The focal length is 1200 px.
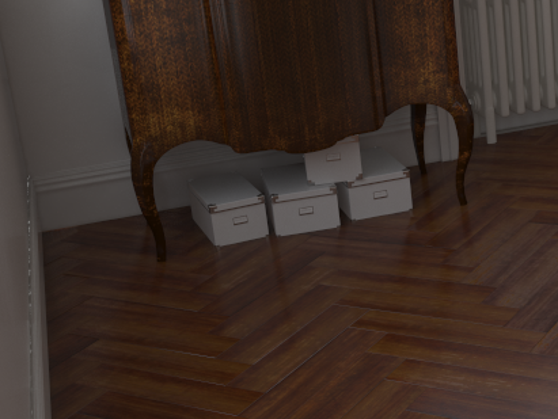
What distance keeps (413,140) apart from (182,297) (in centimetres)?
142

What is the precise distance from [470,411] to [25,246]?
60.3 inches

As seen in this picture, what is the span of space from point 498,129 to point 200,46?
74.8 inches

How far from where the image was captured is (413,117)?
4.89 metres

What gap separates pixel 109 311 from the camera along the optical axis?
395 cm

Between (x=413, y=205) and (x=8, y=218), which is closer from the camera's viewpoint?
(x=8, y=218)

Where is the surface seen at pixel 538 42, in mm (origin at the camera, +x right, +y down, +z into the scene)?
(1146, -738, 5260)

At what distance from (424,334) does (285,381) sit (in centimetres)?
45

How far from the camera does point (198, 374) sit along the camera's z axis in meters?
3.41

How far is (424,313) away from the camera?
3603 millimetres

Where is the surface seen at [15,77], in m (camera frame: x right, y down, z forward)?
(-1.01, -0.51, 4.67)

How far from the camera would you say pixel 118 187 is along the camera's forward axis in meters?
4.87

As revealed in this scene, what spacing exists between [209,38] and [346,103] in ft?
1.74

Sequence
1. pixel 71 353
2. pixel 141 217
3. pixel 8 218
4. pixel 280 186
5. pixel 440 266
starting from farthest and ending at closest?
1. pixel 141 217
2. pixel 280 186
3. pixel 440 266
4. pixel 71 353
5. pixel 8 218

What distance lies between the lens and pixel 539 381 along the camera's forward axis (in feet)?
10.2

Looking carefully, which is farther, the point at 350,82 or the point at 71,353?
the point at 350,82

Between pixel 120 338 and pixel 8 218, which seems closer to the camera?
pixel 8 218

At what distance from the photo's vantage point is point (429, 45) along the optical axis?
4.29 metres

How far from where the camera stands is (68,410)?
3.30 metres

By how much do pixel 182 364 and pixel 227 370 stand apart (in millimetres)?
156

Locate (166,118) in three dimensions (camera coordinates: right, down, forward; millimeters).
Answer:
(-388, -315, 4177)

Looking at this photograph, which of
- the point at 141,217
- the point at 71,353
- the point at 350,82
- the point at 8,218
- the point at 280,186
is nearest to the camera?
the point at 8,218

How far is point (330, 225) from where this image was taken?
4.45 m
